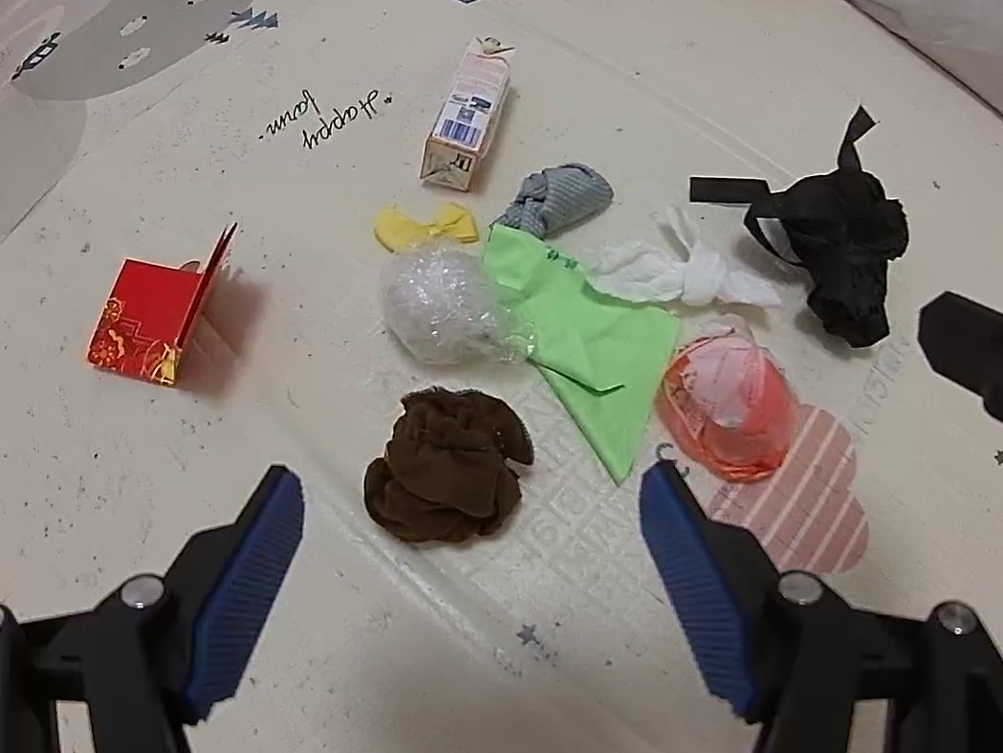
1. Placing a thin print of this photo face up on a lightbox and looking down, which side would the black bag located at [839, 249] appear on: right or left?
Right
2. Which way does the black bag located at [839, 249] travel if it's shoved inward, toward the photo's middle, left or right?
Left
